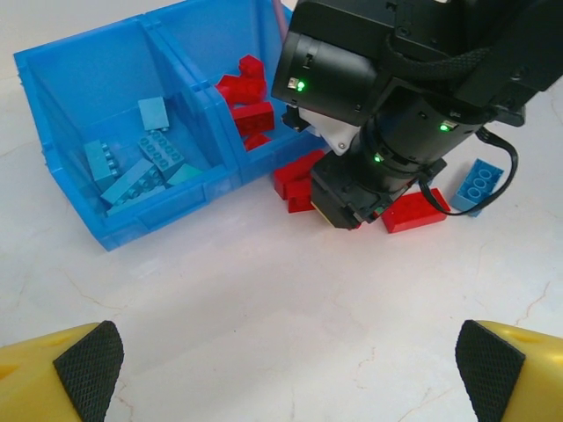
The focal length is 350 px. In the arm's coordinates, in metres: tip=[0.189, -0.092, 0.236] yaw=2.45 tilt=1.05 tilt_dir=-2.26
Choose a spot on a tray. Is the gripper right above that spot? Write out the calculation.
Tray: at (62, 69)
Where the gripper would land: (292, 411)
Gap right in the image ≈ -0.262 m
Gap up in the image ≈ 0.341 m
Image right, in the arm's axes = (cos(yaw), sin(yaw)) = (cos(2.45), sin(2.45)) = (-0.770, 0.638)
Image up, in the arm's axes = (-sin(yaw), cos(yaw)) = (-0.638, -0.770)
Move = gap right × image right + gap up × image up = -0.262 × (-0.770, 0.638) + 0.341 × (-0.638, -0.770) = (-0.016, -0.430) m
New position = tip + move = (0.189, -0.092) + (-0.016, -0.430) = (0.173, -0.522) m
Distance to move = √((-0.016)² + (-0.430)²) = 0.430 m
Lined up (within 0.02 m)? 0.430 ≥ 0.02, so no
